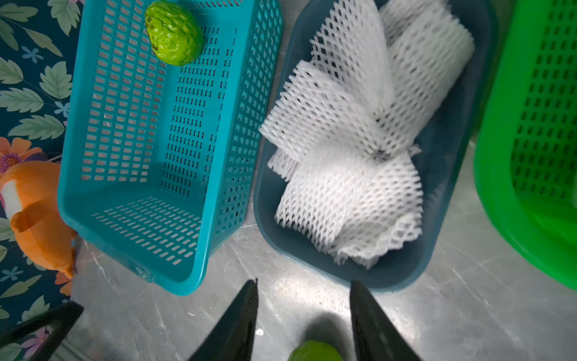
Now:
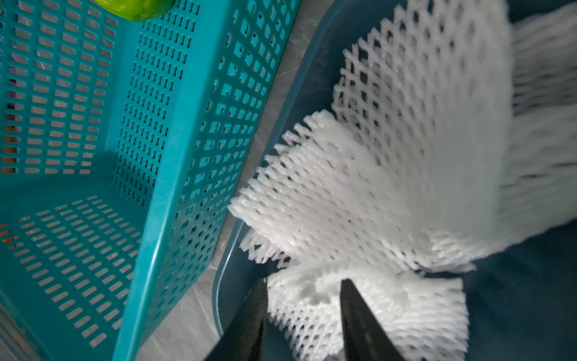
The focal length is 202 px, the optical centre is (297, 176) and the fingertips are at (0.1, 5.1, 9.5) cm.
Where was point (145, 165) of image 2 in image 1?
[188, 163]
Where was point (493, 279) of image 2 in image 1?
[429, 168]
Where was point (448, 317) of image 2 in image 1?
[407, 179]
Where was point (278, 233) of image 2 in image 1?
[289, 143]
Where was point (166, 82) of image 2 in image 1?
[199, 102]
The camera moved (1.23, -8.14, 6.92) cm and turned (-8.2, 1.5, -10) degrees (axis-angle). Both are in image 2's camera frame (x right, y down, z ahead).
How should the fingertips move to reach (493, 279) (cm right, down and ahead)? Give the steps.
In image 1: (429, 168)
Lens distortion: small
Corrected for the turn = (429, 168) rotated by (8.2, -1.5, 10) degrees = (424, 162)
Disparity in y = 162 − 279 = -117 px
Pixels from centre = 162 − 176 = -14 px
Depth = (focal length × move down − pixels from centre × move ahead) ÷ disparity = (202 × (-8.14) − (-14) × 6.92) ÷ (-117) = (-1644.28 − (-96.88)) ÷ (-117) = -1547.4 ÷ (-117) = 13.2 cm
Right of the camera ≈ 12.8 cm
Down from the camera ≈ 6.3 cm
Offset = (right, down, depth) − fingertips = (12.8, 6.3, 13.2) − (0.1, 5.1, 9.5) = (12.7, 1.2, 3.7) cm
Between the fingers? no
